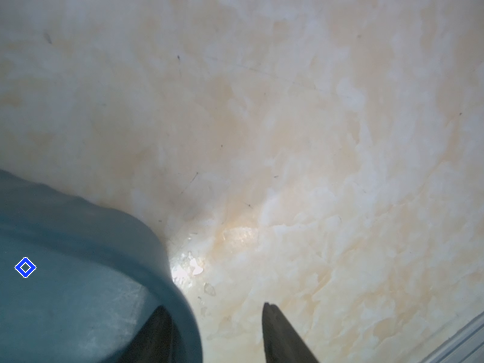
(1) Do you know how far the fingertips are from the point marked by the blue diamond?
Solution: 10.6 cm
